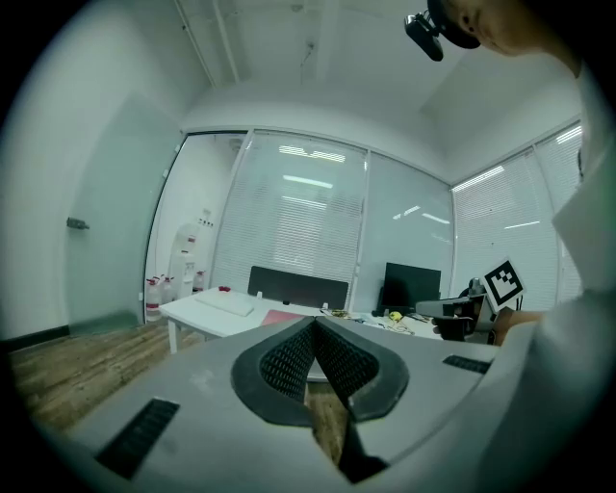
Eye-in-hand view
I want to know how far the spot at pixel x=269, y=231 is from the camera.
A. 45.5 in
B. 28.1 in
A

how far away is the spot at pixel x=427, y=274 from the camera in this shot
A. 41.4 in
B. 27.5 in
A

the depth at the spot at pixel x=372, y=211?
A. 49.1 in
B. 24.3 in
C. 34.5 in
A

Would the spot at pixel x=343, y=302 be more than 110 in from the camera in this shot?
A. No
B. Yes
A

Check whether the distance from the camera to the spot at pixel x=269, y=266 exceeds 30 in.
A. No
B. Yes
B

